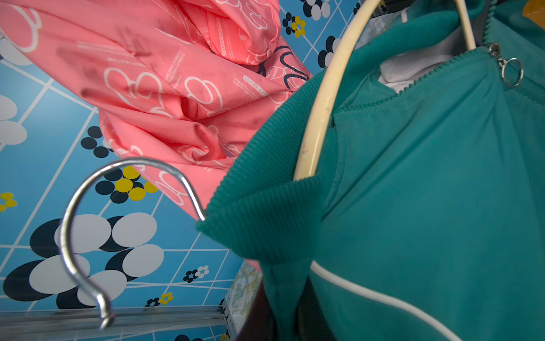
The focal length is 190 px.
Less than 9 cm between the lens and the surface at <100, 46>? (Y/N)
N
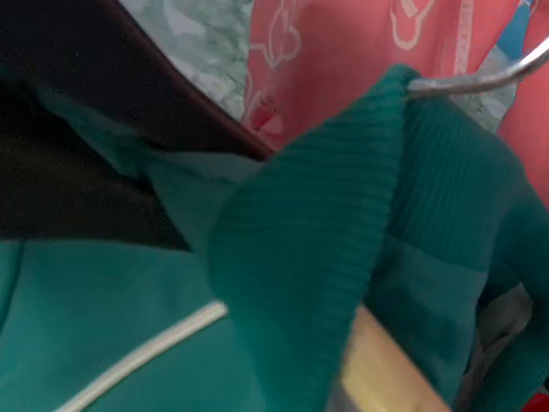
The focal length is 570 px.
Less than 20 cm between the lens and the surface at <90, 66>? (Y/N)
Y
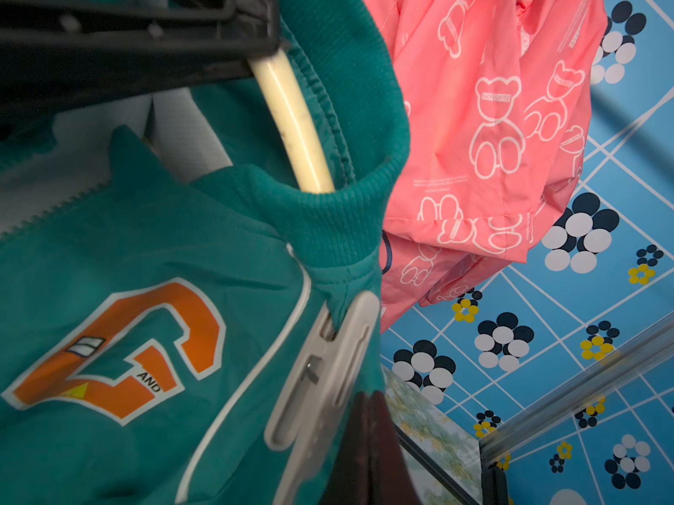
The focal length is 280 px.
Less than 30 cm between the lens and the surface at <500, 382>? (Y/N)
N
